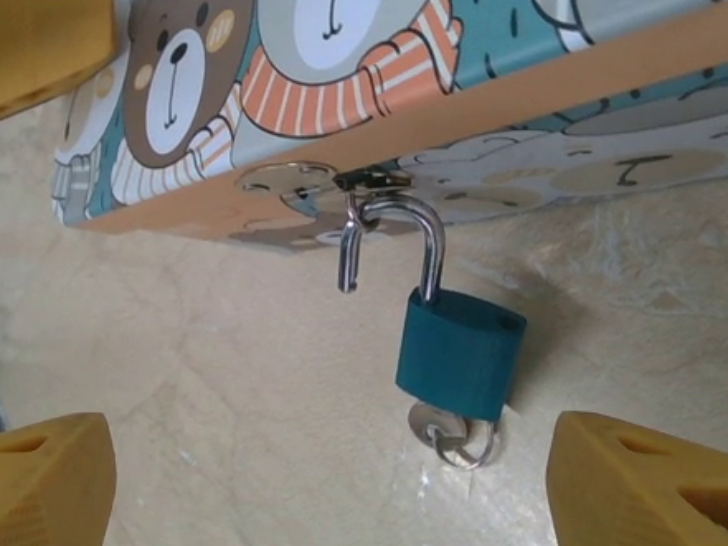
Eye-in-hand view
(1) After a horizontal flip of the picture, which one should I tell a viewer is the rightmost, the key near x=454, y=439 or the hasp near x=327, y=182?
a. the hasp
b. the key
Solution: a.
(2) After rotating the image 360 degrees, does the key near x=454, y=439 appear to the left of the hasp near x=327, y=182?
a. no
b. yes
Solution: a.
